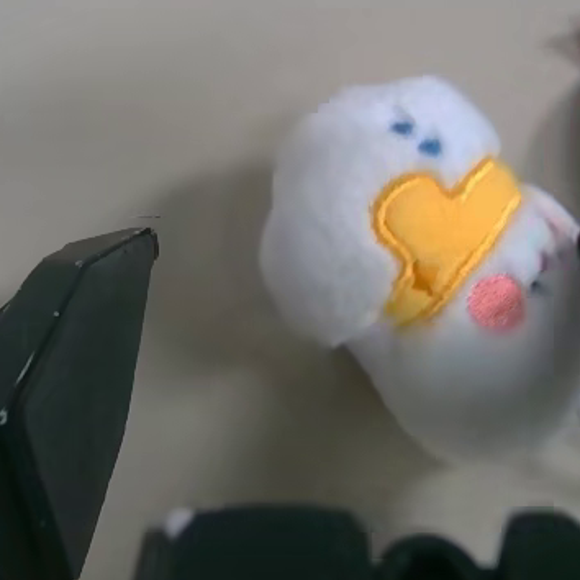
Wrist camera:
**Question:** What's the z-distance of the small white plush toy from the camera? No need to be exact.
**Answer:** approx. 10 cm

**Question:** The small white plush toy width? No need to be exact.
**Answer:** approx. 4 cm

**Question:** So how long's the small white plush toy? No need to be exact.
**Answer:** approx. 7 cm

